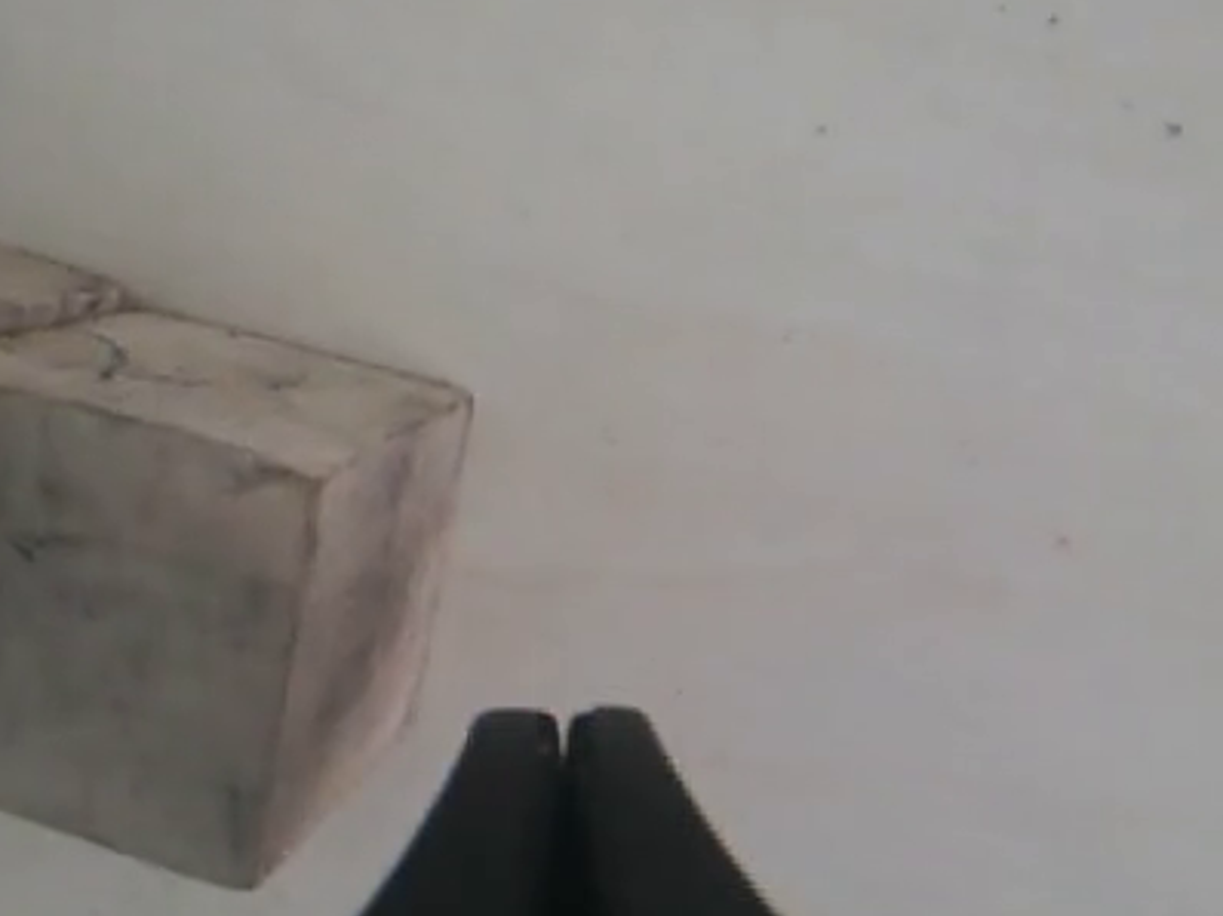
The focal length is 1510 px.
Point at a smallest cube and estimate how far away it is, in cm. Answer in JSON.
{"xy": [167, 530], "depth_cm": 12.5}
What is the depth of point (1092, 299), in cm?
14.2
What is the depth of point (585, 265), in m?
0.15
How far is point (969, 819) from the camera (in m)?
0.15
